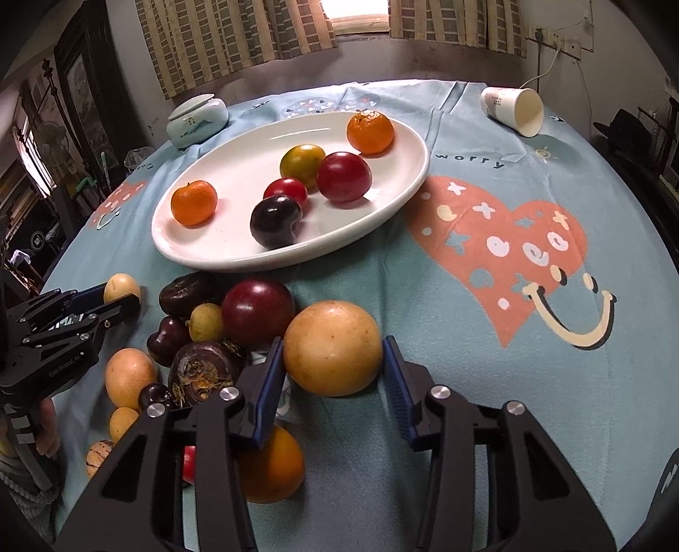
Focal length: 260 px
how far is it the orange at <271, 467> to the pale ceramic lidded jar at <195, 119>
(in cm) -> 53.8 cm
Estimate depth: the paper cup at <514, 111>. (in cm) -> 22.6 cm
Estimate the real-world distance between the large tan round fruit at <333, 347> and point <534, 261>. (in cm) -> 14.1 cm
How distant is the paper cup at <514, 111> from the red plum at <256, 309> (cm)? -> 36.9 cm
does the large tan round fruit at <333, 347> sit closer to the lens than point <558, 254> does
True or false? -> true
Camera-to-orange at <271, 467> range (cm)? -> 7.7 cm
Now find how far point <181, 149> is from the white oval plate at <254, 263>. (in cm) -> 48.9 cm
